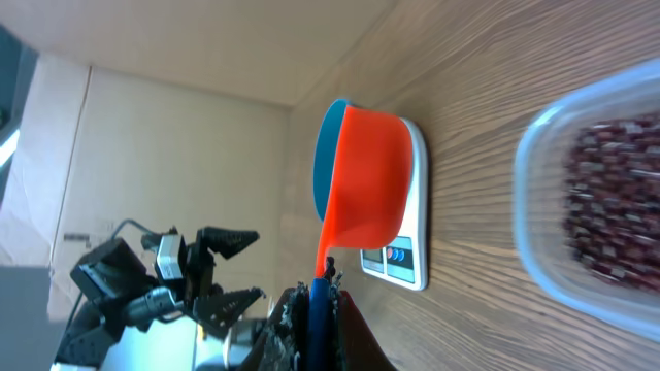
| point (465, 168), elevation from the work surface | 0 mm |
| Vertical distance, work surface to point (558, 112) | 71 mm |
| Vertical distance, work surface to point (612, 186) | 45 mm |
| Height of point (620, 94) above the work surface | 66 mm |
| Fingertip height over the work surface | 216 mm |
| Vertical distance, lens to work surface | 250 mm |
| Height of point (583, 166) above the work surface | 47 mm |
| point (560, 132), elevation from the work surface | 61 mm |
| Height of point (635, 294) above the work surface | 42 mm |
